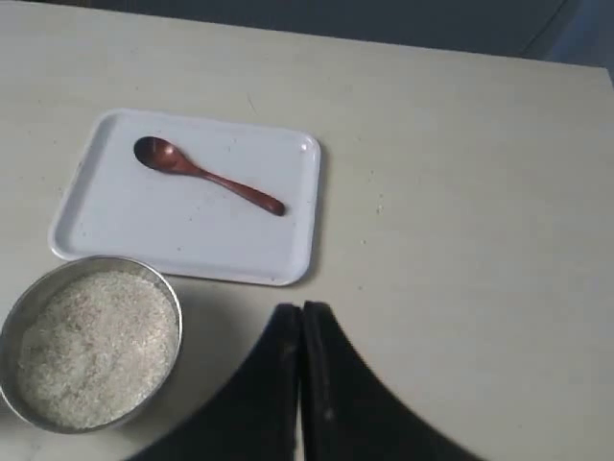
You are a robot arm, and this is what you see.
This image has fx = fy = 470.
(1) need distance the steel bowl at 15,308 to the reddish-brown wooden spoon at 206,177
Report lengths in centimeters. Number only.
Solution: 21.8
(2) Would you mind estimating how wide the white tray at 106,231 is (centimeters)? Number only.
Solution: 25.9
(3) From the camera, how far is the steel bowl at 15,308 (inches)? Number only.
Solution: 14.7
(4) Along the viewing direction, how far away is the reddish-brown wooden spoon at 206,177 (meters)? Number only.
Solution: 0.517
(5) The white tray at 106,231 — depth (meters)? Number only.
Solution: 0.481
